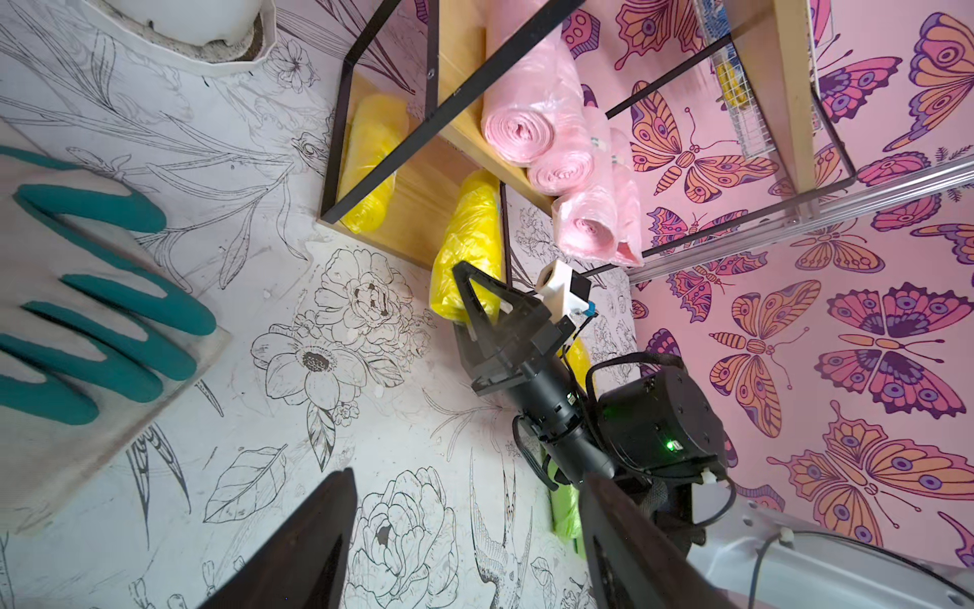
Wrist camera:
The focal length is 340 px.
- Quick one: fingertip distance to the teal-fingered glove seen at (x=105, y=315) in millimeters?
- 222 mm in a straight line.
